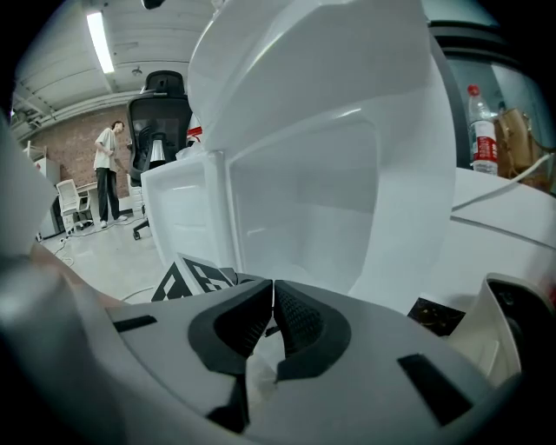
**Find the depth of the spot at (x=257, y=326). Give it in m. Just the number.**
0.081

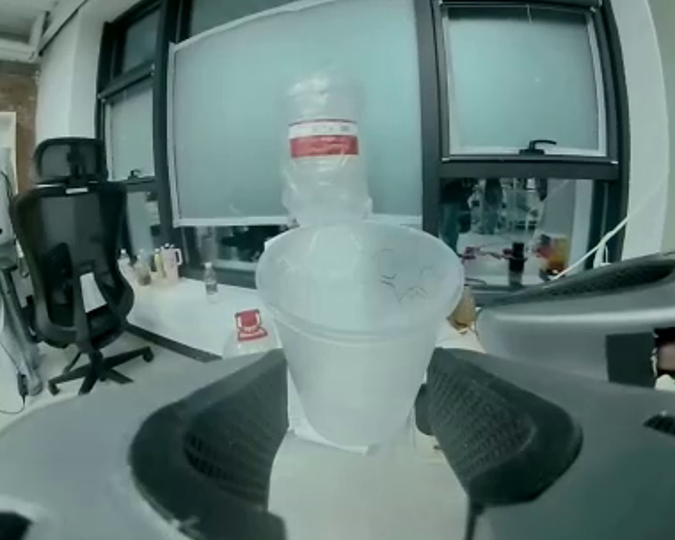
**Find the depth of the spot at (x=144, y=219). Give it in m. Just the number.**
1.961

